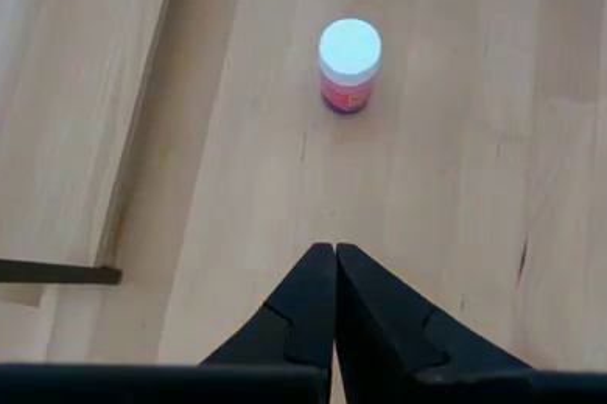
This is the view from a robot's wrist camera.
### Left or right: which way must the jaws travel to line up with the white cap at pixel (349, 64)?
Hmm, right.

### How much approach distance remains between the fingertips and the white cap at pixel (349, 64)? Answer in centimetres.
22.4 centimetres or so.

